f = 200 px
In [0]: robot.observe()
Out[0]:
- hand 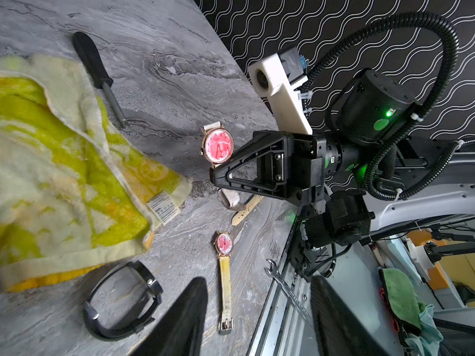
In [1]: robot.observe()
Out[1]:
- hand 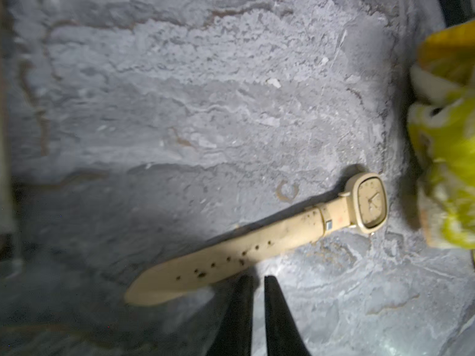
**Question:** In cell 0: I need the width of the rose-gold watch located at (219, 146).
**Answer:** 1.1 in.

